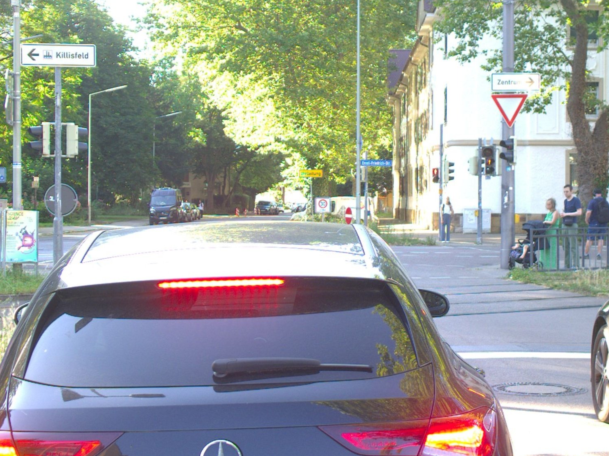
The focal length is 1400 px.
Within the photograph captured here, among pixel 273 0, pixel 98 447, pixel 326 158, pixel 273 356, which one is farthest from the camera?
pixel 326 158

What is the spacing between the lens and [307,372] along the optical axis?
384 centimetres

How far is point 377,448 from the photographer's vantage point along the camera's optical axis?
362cm

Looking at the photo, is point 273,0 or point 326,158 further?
point 326,158

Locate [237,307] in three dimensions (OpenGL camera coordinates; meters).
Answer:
(-0.20, -0.23, -4.15)

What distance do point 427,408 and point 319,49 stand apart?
5967cm

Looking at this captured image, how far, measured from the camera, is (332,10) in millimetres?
66739

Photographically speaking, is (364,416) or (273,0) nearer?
(364,416)

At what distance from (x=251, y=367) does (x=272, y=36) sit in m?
59.2

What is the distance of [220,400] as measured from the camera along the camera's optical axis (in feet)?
12.2

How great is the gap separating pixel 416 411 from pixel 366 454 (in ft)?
0.95

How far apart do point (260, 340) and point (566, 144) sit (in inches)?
2187

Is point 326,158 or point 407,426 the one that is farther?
point 326,158

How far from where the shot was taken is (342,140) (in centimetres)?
6287

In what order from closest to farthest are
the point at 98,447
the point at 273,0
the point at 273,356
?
the point at 98,447, the point at 273,356, the point at 273,0

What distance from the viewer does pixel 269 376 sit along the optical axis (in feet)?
12.6

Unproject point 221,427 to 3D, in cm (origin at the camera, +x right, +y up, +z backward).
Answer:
(-21, -51, -361)

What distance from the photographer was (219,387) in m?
3.70

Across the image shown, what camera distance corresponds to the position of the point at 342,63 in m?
61.6

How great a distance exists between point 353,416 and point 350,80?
6071 cm

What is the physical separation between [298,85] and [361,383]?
206 feet

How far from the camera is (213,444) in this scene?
11.6ft

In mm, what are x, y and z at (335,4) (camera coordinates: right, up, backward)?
(1422, 10059, -63518)
